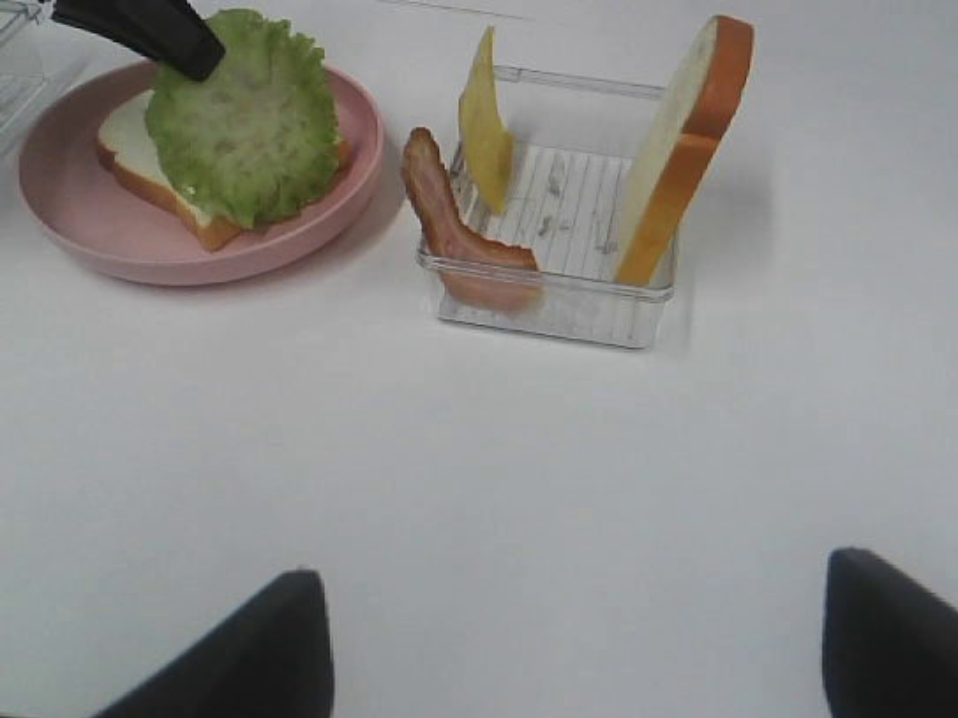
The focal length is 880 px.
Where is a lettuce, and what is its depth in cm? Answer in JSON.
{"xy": [244, 140], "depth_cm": 48.7}
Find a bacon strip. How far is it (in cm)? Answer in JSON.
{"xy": [449, 237], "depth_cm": 45.3}
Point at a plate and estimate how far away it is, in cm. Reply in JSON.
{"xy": [108, 228], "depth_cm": 50.4}
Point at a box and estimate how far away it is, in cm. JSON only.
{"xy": [577, 127], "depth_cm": 57.8}
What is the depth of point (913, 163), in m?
0.598
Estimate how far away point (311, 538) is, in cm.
39.1
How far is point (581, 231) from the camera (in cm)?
53.6
